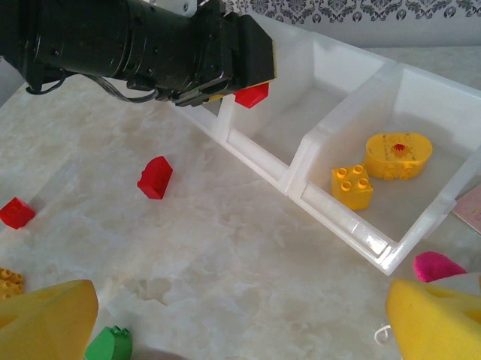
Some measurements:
To slide the yellow brick @ column 351, row 187 to the nearest side edge of the photo, which way should it move, left or right?
Answer: Right
Should the camera swing left or right to bring the green lego @ column 113, row 344 toward the centre of the view?
Answer: Left
To push the orange lego @ column 394, row 155 toward the gripper, which side of it should your hand go on, right or left, as seen from the camera?
Answer: Right
Someone meant to say 'the left one' of the yellow brick @ column 351, row 187 and the red lego @ column 152, row 183, as the camera sees them, but said 'the right one' by mistake. Which did they intend, the yellow brick @ column 351, row 187 or the red lego @ column 152, row 183?
Answer: The red lego
If a loop walks image rows from top to bottom, which of the yellow brick @ column 351, row 187 or the green lego @ column 113, row 344 does it hit first?
Answer: The yellow brick
If the arm slides the orange lego @ column 394, row 155 to the left in the image, does that move it toward or away from the red lego @ column 152, row 183?
Answer: Toward
